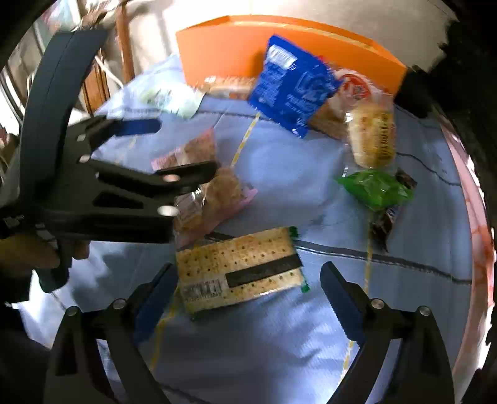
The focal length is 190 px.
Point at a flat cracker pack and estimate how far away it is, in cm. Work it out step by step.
Position in the image: (239, 267)
Edge pixels: (230, 238), (246, 301)
Apparent span = sqrt((246 - 230)^2 + (301 - 238)^2) = 65 px
Physical span ≈ 5.0 cm
Distance from the camera = focal length * physical span / apparent span = 190 * 5.0 / 65 = 14.6 cm
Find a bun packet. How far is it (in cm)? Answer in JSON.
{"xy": [372, 136], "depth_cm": 15.3}
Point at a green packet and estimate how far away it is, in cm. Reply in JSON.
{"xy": [375, 186], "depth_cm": 14.9}
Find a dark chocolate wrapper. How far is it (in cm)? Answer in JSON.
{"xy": [388, 217], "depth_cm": 14.6}
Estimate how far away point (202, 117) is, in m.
0.234
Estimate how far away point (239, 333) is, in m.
0.126
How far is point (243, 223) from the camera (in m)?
0.167
